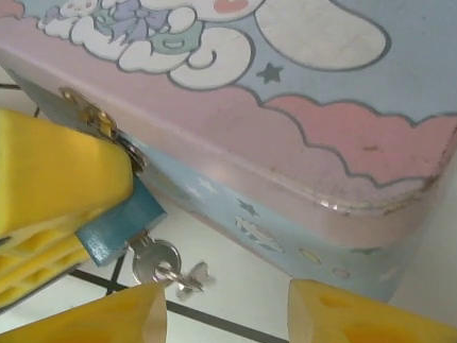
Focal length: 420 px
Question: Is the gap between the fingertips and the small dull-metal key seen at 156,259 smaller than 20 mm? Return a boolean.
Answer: False

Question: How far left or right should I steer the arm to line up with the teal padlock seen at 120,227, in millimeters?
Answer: left 29

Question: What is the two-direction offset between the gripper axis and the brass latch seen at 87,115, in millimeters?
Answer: left 42, then up 25

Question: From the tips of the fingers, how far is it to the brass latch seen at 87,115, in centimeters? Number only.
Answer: 7.0

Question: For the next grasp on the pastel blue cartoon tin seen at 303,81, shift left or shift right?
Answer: right

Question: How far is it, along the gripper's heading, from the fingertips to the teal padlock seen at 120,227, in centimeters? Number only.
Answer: 2.8

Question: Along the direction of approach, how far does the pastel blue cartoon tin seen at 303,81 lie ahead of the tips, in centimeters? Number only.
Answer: 2.0

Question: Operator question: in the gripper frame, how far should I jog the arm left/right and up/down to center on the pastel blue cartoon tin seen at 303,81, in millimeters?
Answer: right 16, then up 45

